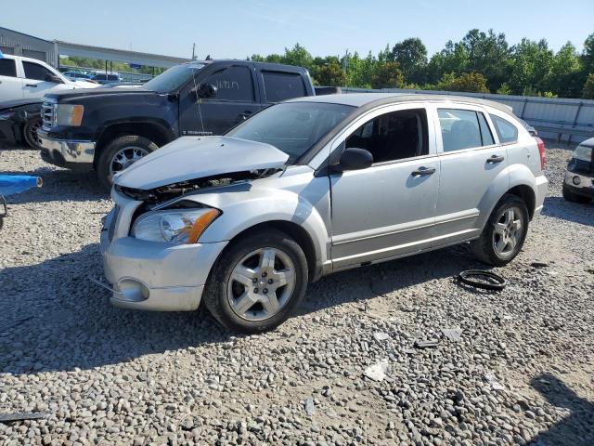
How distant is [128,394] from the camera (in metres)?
2.87

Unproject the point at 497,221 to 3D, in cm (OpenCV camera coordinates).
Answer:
(208, -1, 507)

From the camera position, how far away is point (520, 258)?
5.66 m

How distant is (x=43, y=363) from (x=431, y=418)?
242 cm

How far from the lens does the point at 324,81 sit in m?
51.9

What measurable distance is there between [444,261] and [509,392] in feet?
8.09

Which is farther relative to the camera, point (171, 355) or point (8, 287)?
point (8, 287)

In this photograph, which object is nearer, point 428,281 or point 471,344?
point 471,344

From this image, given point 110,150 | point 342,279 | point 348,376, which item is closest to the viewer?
point 348,376

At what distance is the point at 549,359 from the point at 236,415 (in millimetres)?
2322

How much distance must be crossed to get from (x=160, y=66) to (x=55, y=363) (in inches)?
2329

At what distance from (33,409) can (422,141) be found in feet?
11.9

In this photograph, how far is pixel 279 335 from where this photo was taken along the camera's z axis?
3650 millimetres

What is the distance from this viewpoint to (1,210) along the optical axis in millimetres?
6453

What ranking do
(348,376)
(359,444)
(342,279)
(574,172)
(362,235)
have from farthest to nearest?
(574,172) > (342,279) > (362,235) > (348,376) > (359,444)

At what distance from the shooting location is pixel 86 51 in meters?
51.4

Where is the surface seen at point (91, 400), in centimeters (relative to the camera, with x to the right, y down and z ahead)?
(-117, 102, 279)

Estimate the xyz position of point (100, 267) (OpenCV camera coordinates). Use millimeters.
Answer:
(-1874, 421, 4656)

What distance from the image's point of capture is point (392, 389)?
10.0 ft

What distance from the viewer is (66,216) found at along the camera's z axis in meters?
6.32

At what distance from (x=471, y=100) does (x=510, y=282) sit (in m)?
1.90

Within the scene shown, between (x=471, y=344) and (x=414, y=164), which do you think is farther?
(x=414, y=164)

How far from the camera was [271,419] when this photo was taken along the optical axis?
2717mm
